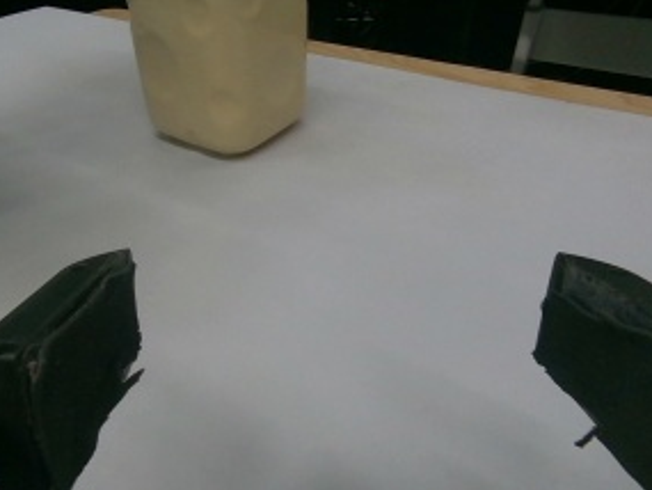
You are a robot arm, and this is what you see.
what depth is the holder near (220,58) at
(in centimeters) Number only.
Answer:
25.4
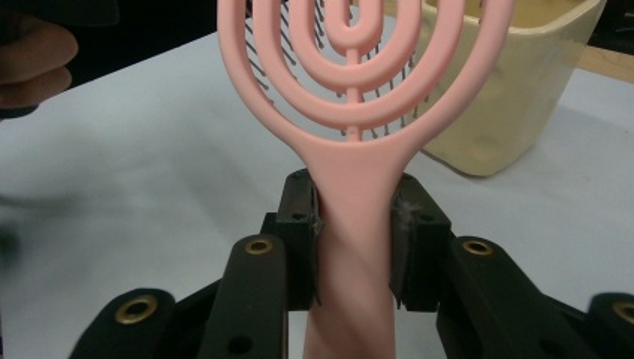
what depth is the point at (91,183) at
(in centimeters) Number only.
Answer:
29.3
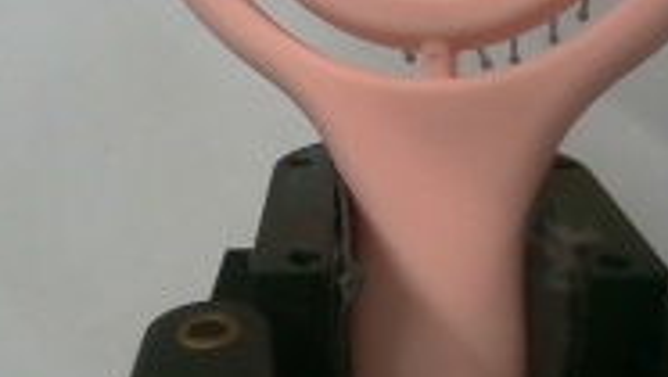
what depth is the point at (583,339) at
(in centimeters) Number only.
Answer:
6.6
